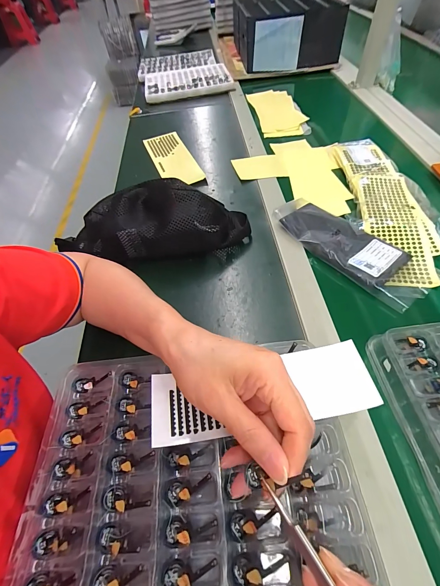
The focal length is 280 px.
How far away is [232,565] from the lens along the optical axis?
0.20 metres

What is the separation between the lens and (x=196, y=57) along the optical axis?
98.6 cm

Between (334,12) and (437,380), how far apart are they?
3.177ft

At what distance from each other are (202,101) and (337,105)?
0.41 meters

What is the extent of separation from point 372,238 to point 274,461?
1.281 ft

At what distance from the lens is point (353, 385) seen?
240mm

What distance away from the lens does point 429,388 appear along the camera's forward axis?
0.30 m

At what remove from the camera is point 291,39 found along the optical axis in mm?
818

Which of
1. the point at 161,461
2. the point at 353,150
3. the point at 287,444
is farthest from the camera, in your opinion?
the point at 353,150

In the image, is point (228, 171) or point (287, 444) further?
point (228, 171)

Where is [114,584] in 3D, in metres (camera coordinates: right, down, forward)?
(-0.074, 0.204, 0.197)

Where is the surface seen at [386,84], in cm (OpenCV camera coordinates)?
(46.8, -58.6, 78.7)

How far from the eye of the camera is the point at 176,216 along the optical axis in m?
0.42

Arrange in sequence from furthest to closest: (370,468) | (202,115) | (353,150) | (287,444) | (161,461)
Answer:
(202,115) > (353,150) > (370,468) > (161,461) > (287,444)

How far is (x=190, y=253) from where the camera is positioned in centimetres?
45.3

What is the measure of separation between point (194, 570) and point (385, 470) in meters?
0.19

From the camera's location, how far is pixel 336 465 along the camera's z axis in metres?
0.22

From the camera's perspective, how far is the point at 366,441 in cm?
28.7

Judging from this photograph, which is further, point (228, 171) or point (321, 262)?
point (228, 171)

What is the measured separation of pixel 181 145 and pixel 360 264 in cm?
51.2

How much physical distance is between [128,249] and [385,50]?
832mm

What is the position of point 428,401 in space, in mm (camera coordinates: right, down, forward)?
(212, 110, 286)

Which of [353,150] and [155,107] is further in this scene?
[155,107]
